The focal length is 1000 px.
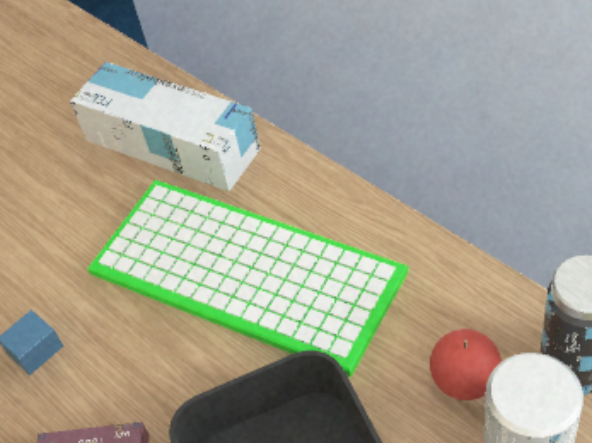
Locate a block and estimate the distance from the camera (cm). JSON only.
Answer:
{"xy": [29, 341], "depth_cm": 95.7}

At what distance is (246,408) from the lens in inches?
35.13

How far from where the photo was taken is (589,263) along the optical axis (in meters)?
0.806

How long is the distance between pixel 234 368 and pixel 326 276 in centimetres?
12.8

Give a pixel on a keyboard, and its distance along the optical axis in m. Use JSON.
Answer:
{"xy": [251, 273], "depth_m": 0.993}

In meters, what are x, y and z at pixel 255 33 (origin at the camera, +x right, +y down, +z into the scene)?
(-0.072, -0.330, 1.763)

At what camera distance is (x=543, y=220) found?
1.512m

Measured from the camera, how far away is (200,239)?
102.8 centimetres

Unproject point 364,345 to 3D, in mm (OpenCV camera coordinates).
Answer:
(64, 115, 931)

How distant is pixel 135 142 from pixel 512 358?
1.672 ft

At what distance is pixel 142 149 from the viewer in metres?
1.111

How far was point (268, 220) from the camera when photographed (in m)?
1.036

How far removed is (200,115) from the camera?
1.073m

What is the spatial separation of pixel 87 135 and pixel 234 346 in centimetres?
34.0

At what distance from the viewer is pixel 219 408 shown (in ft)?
2.868
